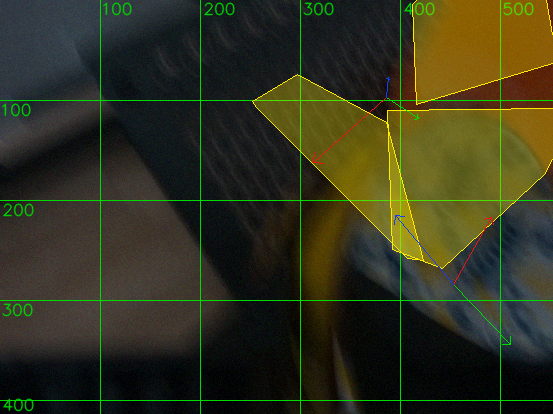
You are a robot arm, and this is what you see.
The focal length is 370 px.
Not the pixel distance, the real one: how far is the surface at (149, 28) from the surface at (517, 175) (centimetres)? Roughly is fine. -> About 17 cm.
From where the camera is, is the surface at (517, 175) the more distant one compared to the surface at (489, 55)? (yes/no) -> No.
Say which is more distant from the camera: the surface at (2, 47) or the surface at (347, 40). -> The surface at (2, 47).
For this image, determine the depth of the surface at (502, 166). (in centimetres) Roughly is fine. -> About 13 cm.
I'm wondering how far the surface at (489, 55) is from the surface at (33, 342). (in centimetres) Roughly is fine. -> About 36 cm.
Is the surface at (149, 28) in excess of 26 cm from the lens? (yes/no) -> No.
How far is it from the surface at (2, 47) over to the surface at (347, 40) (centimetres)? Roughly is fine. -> About 121 cm.
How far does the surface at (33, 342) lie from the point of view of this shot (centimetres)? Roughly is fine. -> About 27 cm.
